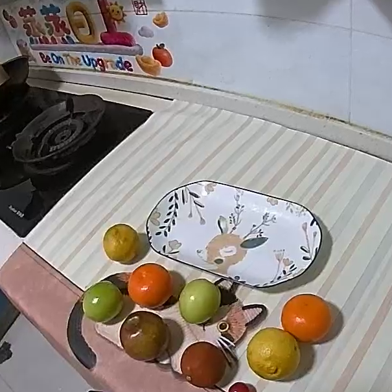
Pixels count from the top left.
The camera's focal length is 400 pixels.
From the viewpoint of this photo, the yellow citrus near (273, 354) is 42.0 cm away.
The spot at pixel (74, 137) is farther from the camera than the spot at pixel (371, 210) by 31.5 cm.
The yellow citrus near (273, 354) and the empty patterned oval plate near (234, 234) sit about 22.8 cm from each other.
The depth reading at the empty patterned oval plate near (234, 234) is 61.4 cm.
